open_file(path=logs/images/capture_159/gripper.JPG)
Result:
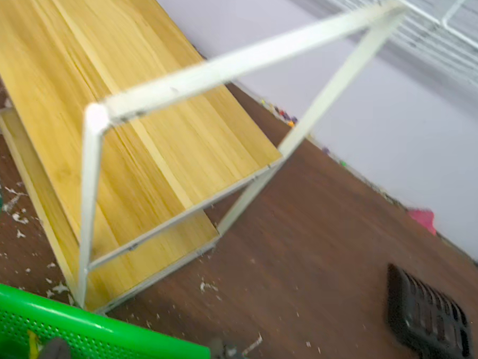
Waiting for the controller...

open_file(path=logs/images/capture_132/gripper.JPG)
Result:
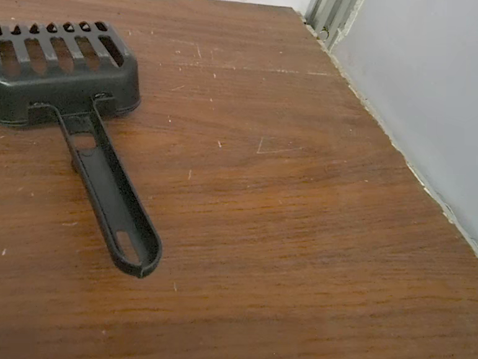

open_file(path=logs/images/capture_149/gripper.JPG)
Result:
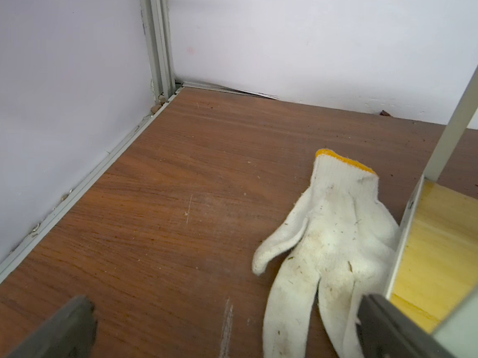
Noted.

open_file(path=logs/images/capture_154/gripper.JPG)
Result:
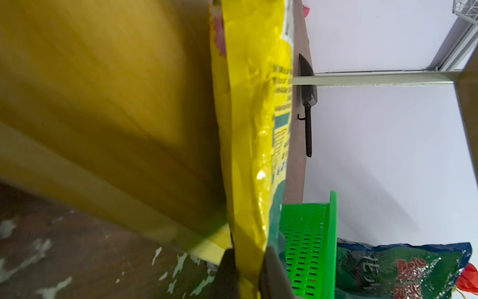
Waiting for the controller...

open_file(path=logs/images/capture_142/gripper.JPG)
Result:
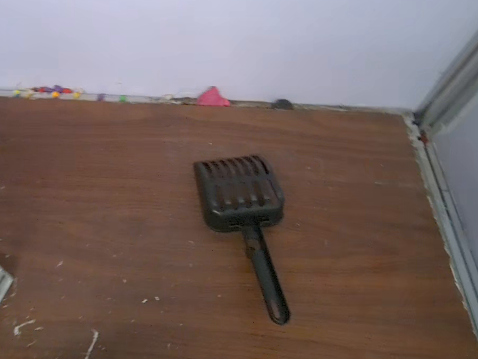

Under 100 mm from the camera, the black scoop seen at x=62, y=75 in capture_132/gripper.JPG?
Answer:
no
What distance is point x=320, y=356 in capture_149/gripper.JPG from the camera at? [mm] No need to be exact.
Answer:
193 mm
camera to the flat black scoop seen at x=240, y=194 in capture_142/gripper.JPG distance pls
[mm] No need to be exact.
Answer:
457 mm
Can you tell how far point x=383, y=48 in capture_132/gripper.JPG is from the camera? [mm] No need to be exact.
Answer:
436 mm
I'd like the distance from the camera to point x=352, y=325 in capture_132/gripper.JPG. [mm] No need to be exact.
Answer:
230 mm
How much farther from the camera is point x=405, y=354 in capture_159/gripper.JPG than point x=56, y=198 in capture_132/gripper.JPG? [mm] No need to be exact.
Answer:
351 mm
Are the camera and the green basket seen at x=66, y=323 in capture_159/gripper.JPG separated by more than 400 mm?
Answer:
no
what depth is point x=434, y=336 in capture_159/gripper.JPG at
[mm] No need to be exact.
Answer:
554 mm
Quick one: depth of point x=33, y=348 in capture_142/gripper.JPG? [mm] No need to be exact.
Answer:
336 mm
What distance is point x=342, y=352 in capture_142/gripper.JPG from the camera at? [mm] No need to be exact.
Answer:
417 mm
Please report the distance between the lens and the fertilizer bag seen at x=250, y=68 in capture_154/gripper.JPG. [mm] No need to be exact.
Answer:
67 mm
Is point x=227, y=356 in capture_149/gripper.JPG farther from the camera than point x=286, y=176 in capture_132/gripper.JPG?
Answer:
no
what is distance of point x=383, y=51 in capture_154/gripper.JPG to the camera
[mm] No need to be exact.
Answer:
668 mm
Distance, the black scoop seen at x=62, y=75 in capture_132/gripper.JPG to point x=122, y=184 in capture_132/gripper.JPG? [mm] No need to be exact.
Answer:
85 mm
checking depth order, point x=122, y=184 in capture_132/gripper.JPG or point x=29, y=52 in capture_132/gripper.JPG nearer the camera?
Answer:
point x=122, y=184 in capture_132/gripper.JPG
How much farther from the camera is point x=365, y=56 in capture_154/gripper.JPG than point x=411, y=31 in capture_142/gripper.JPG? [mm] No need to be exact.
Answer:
148 mm
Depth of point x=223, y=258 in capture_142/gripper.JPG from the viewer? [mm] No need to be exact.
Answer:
444 mm
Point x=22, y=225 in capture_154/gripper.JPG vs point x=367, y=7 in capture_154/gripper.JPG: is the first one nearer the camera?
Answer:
yes
